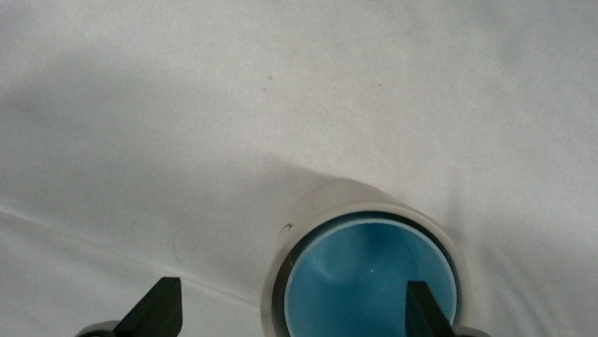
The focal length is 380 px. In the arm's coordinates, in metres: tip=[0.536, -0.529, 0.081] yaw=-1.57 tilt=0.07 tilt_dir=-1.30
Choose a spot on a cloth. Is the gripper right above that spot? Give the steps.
Cloth: at (295, 60)
Going straight down, the gripper lands at: (294, 298)
Offset right in the image ≈ 0.004 m
Offset up in the image ≈ 0.114 m
Image right, in the arm's axes = (cos(yaw), sin(yaw)) = (cos(-1.57), sin(-1.57)) = (0.001, -1.000)
Image up, in the arm's axes = (-sin(yaw), cos(yaw)) = (1.000, 0.001)
Move = offset right · image right + offset up · image up = 0.004 · (0.001, -1.000) + 0.114 · (1.000, 0.001) = (0.114, -0.004) m
New position = tip + move = (0.536, -0.529) + (0.114, -0.004) = (0.650, -0.533) m
Distance to move = √(0.114² + (-0.004)²) = 0.114 m
Lined up (within 0.02 m)? 0.114 ≥ 0.02, so no
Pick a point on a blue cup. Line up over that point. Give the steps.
Blue cup: at (365, 306)
Going straight down, the gripper lands at: (294, 298)
Offset right in the image ≈ 0.039 m
Offset up in the image ≈ -0.028 m
Image right, in the arm's axes = (cos(yaw), sin(yaw)) = (cos(-1.57), sin(-1.57)) = (0.001, -1.000)
Image up, in the arm's axes = (-sin(yaw), cos(yaw)) = (1.000, 0.001)
Move = offset right · image right + offset up · image up = 0.039 · (0.001, -1.000) + (-0.028) · (1.000, 0.001) = (-0.028, -0.039) m
New position = tip + move = (0.536, -0.529) + (-0.028, -0.039) = (0.508, -0.568) m
Distance to move = √((-0.028)² + (-0.039)²) = 0.048 m
Already lined up (within 0.02 m)? 0.048 ≥ 0.02, so no
